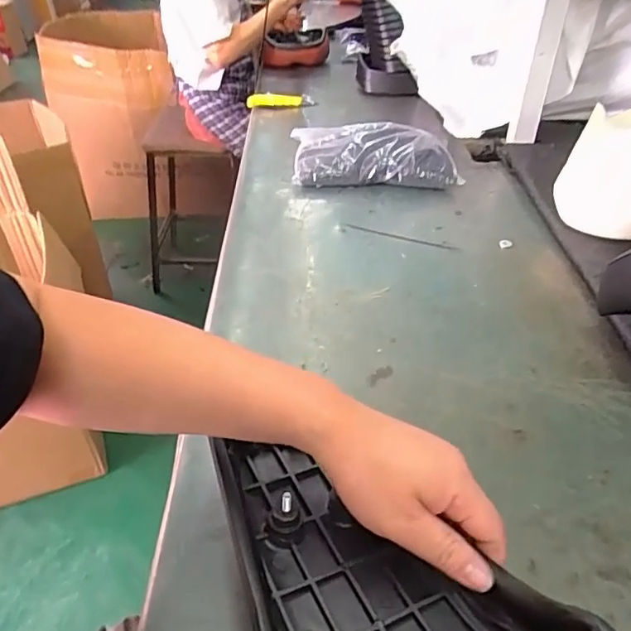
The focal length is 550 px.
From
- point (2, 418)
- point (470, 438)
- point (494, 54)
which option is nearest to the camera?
point (2, 418)

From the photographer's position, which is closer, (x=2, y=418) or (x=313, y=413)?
(x=2, y=418)

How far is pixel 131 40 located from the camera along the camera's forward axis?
2.249m

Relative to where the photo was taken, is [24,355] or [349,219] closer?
[24,355]

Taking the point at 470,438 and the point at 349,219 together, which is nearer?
the point at 470,438

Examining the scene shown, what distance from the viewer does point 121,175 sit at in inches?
89.05

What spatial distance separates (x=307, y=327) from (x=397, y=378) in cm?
12.5

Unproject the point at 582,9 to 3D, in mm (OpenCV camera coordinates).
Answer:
(428, -490, 875)

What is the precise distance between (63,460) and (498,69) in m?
1.250

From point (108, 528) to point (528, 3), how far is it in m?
1.336

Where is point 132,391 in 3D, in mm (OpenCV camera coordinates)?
(-119, 49, 355)

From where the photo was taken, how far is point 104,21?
2288 mm

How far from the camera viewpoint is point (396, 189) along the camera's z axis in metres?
0.914

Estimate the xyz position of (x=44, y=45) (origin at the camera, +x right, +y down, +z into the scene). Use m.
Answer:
(-0.955, -0.952, 1.925)

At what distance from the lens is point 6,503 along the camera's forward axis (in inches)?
50.65

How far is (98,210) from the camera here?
2437mm

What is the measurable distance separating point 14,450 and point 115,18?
1878 millimetres

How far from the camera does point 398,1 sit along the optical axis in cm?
94.0

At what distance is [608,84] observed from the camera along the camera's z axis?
1003 mm

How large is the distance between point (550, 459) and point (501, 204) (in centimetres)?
50.7

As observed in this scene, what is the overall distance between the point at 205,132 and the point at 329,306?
1.096 m

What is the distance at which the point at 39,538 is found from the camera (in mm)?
1256

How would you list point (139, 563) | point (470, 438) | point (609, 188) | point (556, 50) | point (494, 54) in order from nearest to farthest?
point (470, 438) < point (609, 188) < point (556, 50) < point (494, 54) < point (139, 563)
